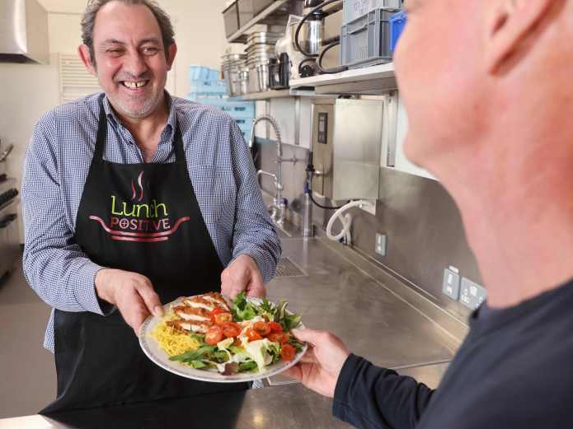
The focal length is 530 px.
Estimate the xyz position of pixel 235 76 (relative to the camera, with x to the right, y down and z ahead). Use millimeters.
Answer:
(-400, -1083, 4120)

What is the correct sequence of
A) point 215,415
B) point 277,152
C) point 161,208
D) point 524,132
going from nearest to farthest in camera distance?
point 524,132, point 215,415, point 161,208, point 277,152

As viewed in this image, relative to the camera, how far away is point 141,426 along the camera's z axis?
1230 millimetres

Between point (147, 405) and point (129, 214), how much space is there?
54 centimetres

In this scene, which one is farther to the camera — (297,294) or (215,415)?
(297,294)

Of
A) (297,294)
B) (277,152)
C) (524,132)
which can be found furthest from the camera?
(277,152)

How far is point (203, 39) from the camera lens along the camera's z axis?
5.91 metres

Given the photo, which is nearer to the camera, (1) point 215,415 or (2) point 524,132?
(2) point 524,132

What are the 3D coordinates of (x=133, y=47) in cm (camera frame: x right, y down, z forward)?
(-46, -50, 157)

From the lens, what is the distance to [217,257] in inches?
64.9

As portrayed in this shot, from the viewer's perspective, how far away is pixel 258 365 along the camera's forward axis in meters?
1.13

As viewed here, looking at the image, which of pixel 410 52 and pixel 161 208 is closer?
pixel 410 52

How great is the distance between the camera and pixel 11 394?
119 inches

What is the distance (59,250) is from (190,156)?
466 mm

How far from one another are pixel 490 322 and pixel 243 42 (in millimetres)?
4082

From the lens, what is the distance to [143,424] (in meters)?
1.24

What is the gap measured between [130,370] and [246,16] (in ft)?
8.99

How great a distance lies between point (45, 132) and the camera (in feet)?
5.08

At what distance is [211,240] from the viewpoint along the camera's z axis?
1.62 metres

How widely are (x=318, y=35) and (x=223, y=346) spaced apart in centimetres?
163

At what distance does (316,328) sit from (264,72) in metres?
1.87

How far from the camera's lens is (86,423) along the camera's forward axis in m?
1.24

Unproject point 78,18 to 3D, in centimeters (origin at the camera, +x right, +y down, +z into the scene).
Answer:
(-215, -203, 546)
